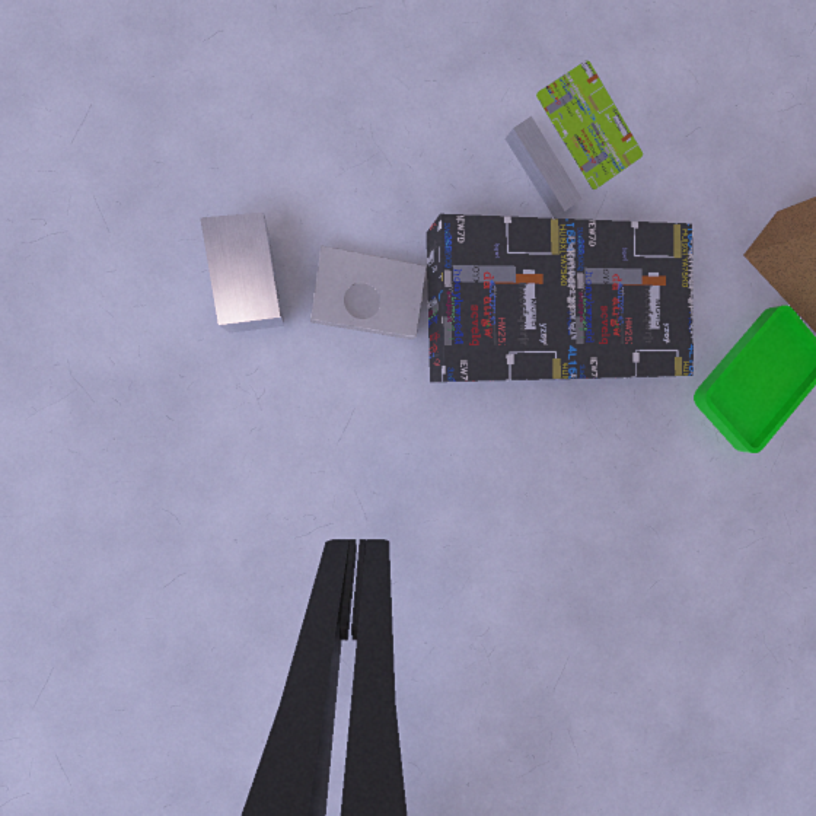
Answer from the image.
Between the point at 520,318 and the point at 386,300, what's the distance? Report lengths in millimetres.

93

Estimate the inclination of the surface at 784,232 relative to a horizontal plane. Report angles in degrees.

90

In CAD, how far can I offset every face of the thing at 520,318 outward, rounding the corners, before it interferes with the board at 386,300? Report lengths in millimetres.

4

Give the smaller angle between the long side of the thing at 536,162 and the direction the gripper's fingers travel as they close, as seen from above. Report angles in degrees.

54

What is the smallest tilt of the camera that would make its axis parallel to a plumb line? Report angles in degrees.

11

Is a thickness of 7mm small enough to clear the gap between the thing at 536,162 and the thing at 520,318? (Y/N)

Y.

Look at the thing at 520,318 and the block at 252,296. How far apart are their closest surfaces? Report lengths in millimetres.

104

